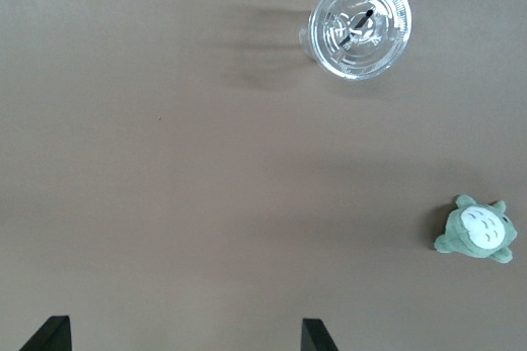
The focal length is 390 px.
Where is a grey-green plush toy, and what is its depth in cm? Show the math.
Pixel: (480, 232)
Edges: (472, 256), (482, 204)
Size in pixels = √((482 - 472)² + (256 - 204)²) = 53 px
Actual size ≈ 7.6 cm
Depth = focal length × actual size / size in pixels = 390 × 7.6 / 53 = 55.9 cm
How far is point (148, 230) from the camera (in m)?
0.599
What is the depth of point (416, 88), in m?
0.542
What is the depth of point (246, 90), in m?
0.538
